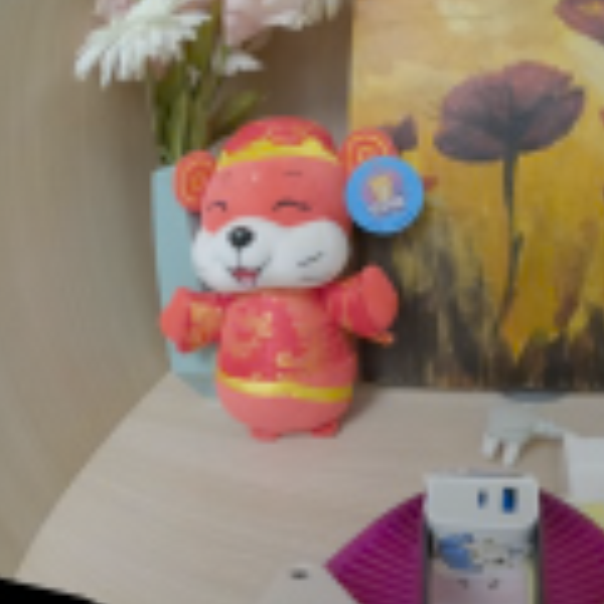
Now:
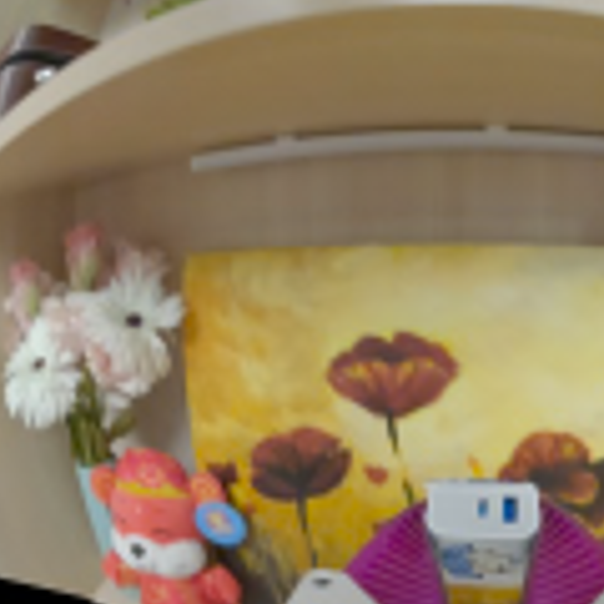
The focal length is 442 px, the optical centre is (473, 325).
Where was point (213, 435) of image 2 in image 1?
[386, 89]
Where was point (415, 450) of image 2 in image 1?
out of view
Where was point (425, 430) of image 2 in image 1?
out of view
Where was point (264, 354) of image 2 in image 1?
out of view
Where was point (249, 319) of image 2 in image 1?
out of view
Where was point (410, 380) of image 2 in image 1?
out of view
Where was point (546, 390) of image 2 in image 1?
out of view
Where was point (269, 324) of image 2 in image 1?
out of view
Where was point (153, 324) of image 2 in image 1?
out of view
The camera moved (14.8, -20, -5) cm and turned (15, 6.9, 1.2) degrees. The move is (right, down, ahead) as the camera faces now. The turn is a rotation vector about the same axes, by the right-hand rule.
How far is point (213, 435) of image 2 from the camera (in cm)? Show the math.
Same point in image 1: (386, 89)
Lens distortion: too large to triangulate
Depth by eye ≈ 36.3 cm
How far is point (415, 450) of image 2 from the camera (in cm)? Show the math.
Same point in image 1: out of view, so can't triangulate
Depth by eye ≈ 36.6 cm
